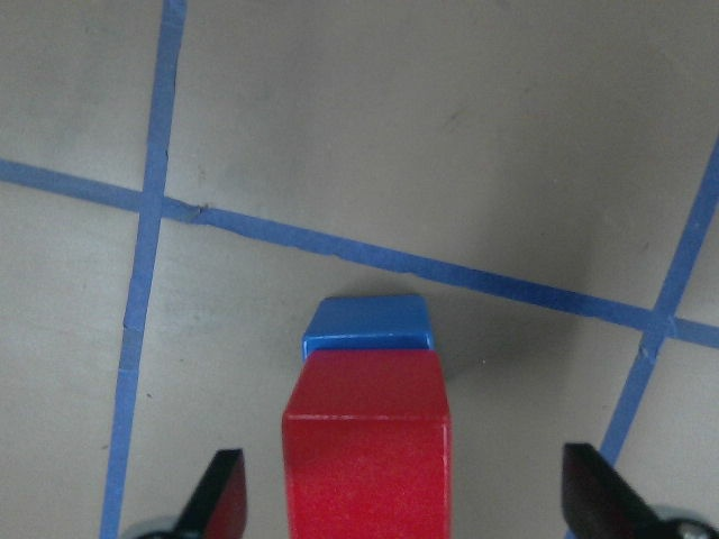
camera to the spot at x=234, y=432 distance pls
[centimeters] Roughly 26.3 cm from the viewpoint.
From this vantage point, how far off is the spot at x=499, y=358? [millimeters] About 244 mm.
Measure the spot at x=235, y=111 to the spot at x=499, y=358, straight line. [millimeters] 163 mm or so.
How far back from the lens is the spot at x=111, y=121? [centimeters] It's roughly 23.0 cm from the lens.
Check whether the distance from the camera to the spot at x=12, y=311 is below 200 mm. No.
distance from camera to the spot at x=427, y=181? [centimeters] Around 22.8 cm.
